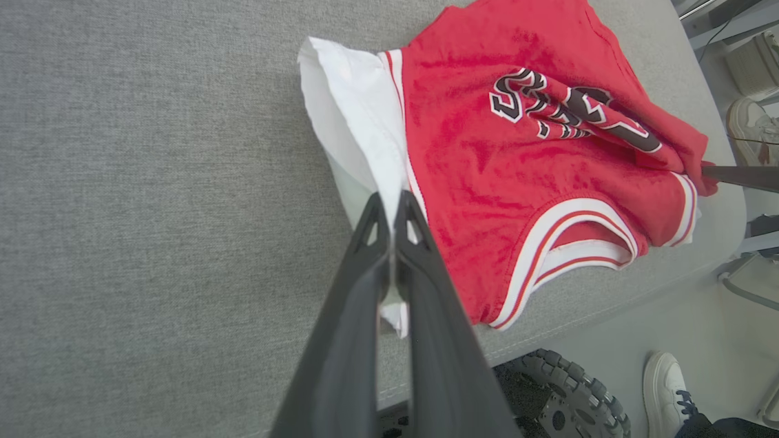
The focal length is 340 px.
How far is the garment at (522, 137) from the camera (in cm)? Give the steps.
Physical size ≈ 23.5 cm
Edge pixels: (446, 8), (596, 264)
Size in pixels = √((596 - 446)² + (264 - 8)²) = 297 px
Depth = focal length × physical size / size in pixels = 340 × 23.5 / 297 = 26.9 cm
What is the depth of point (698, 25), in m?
1.071
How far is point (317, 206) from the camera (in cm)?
18.4
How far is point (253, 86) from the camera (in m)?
0.180
